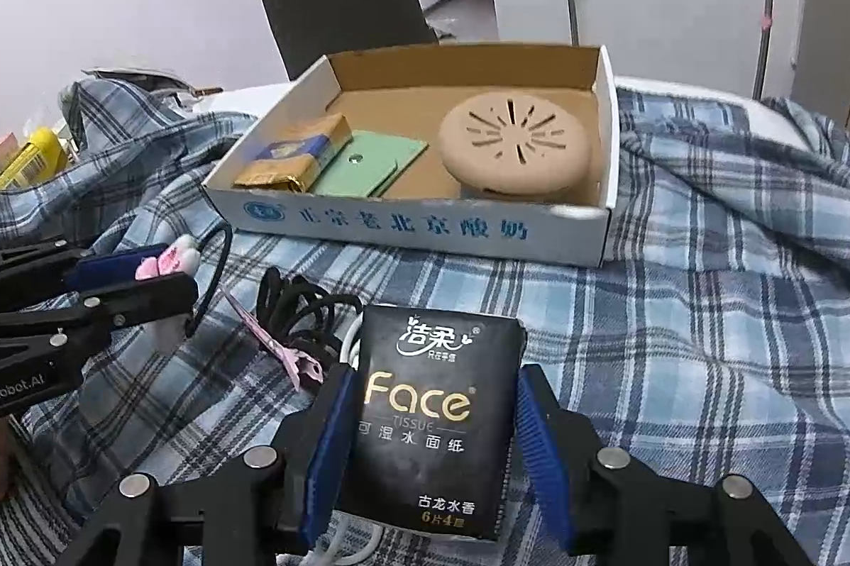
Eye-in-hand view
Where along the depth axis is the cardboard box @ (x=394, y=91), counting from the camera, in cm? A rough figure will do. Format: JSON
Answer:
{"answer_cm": 36}
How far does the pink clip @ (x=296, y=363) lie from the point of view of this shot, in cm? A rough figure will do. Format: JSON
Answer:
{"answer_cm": 17}
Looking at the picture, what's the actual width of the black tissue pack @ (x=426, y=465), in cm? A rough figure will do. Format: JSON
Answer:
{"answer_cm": 4}
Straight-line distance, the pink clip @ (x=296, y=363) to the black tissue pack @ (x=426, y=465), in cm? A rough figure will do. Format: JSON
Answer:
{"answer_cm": 9}
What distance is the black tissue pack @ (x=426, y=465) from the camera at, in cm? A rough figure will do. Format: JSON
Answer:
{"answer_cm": 11}
